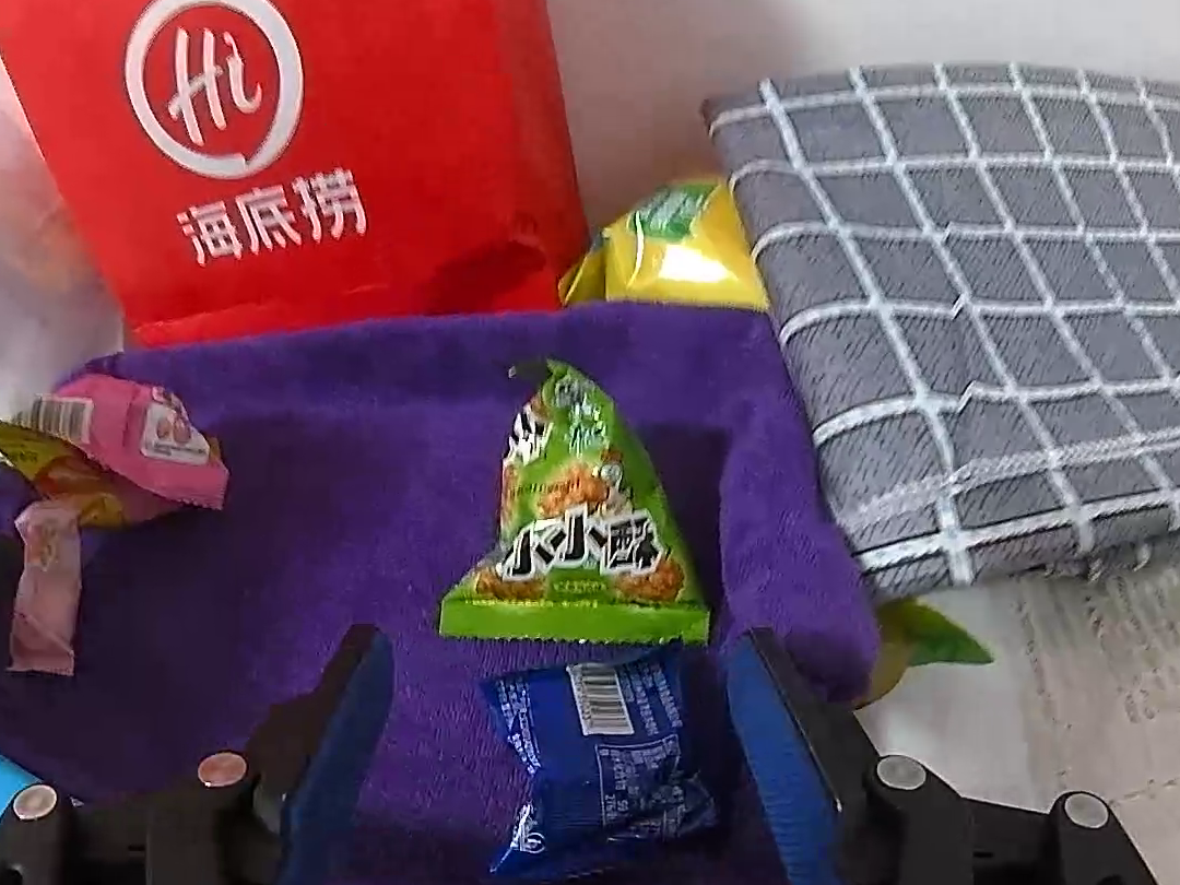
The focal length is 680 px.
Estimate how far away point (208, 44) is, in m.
0.186
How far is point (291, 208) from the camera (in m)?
0.238
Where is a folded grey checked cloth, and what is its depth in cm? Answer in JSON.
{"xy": [1038, 313], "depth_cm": 19.7}
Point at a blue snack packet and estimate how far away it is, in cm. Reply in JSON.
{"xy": [614, 760], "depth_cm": 13.9}
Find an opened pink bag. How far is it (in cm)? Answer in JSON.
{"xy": [142, 444], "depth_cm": 21.5}
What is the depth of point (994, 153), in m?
0.224
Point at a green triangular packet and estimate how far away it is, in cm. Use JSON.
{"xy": [579, 531], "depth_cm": 17.2}
